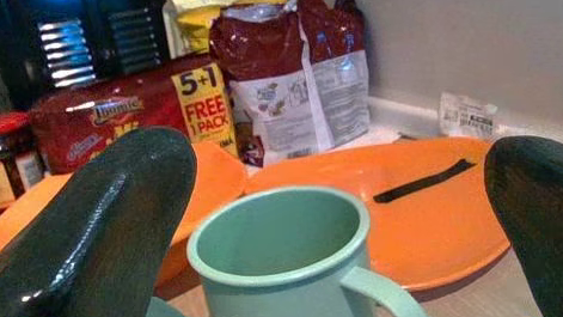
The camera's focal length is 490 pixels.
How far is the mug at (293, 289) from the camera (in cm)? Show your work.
Physical span ≈ 8.5 cm
Opposite edges: (203, 289), (404, 289)
Apparent span = 404 - 203 = 201 px
Depth = focal length × physical span / apparent span = 490 × 8.5 / 201 = 20.7 cm
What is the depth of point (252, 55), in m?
0.51
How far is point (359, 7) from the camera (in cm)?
57.9
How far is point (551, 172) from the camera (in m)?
0.08
